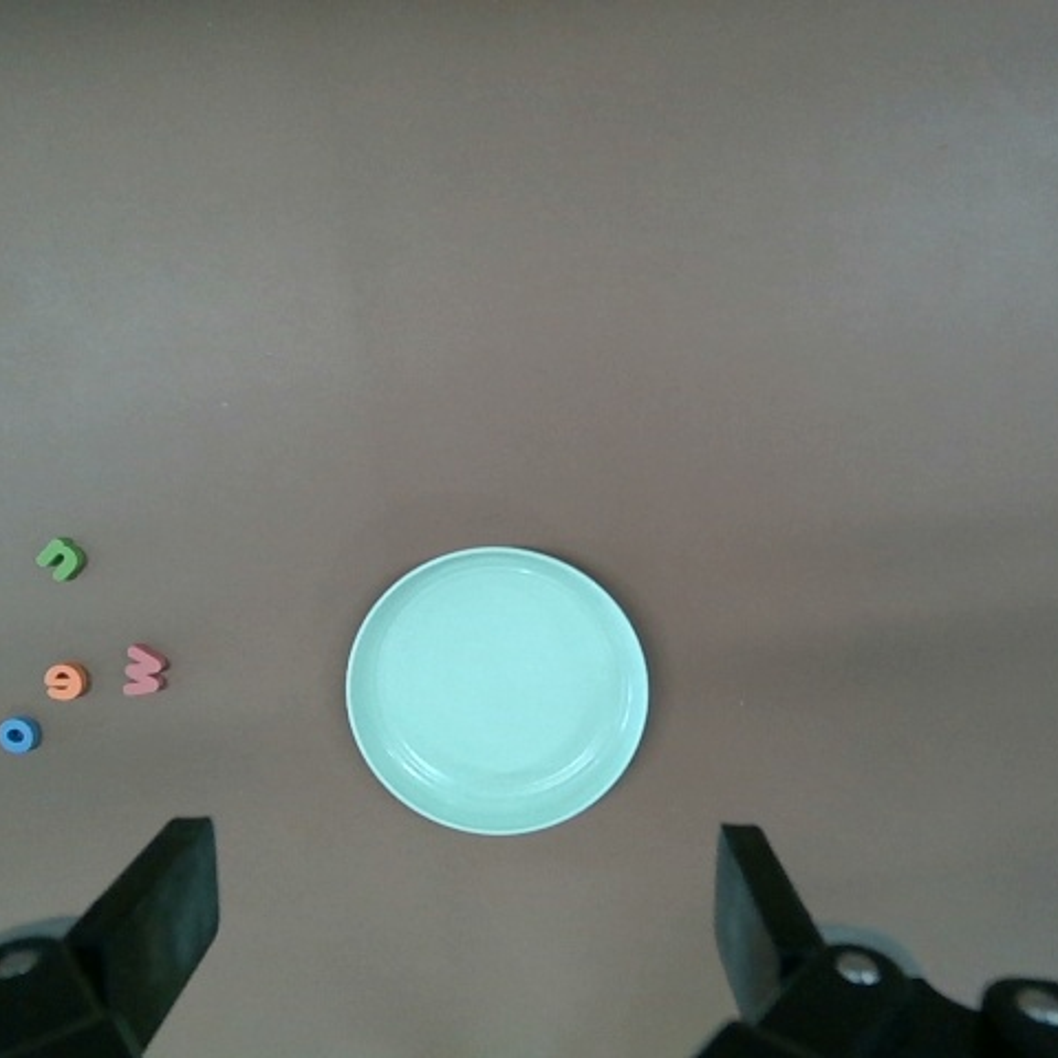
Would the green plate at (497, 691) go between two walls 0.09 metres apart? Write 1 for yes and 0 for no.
0
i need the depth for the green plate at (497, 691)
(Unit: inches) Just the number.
22.7
